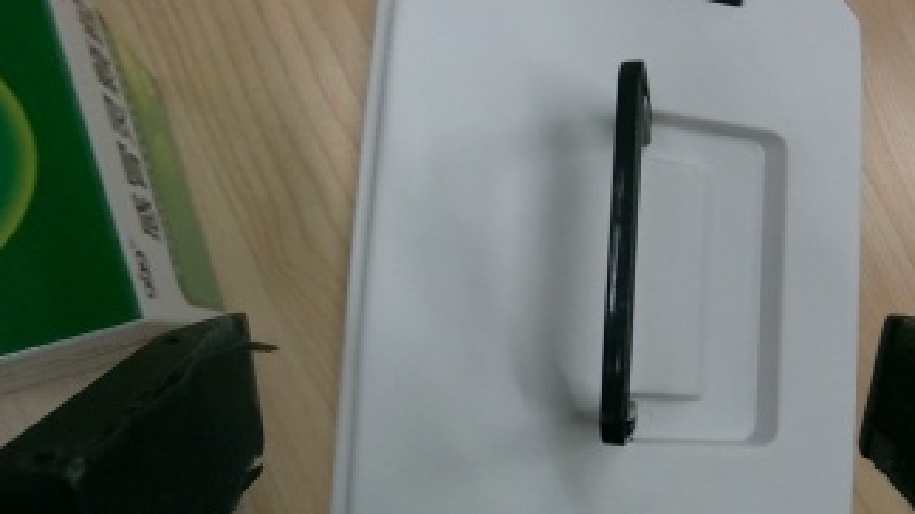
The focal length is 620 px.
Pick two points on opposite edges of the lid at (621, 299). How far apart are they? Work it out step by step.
Actual span ≈ 17.5 cm
Opposite edges: (350, 294), (858, 305)
Span in pixels = √((858 - 350)² + (305 - 294)²) = 508 px
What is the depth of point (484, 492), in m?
0.18
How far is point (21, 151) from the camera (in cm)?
12.2
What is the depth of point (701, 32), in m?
0.21
